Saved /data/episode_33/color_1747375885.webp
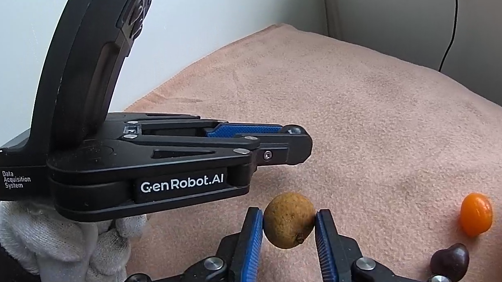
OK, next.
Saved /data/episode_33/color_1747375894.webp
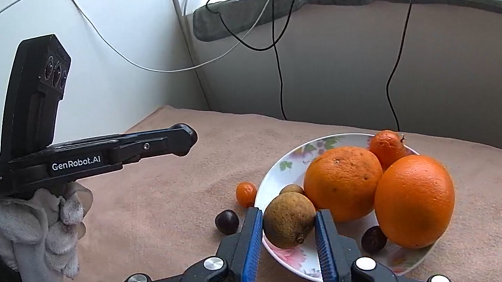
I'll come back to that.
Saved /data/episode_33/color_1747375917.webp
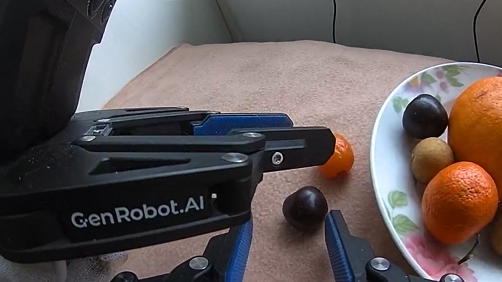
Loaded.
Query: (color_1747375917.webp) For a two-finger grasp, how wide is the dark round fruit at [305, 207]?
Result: 2.5 cm
